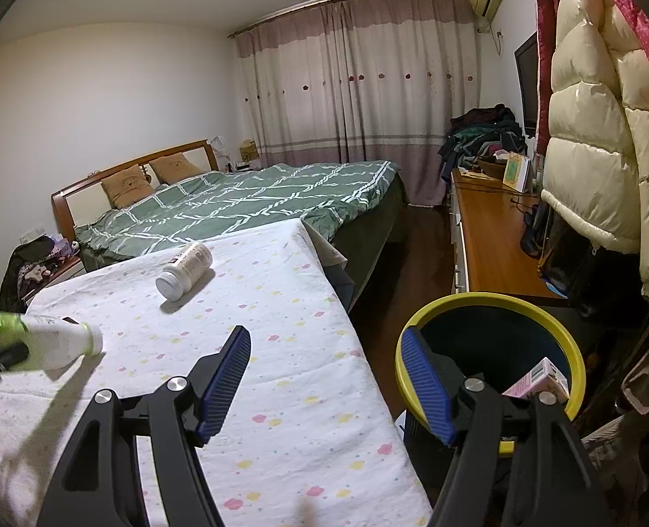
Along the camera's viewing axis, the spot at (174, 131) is 8 feet out.
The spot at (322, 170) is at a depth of 6 feet.
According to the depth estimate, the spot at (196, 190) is 7 feet from the camera.
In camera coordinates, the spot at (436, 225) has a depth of 8 feet.
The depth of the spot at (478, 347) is 1 foot.
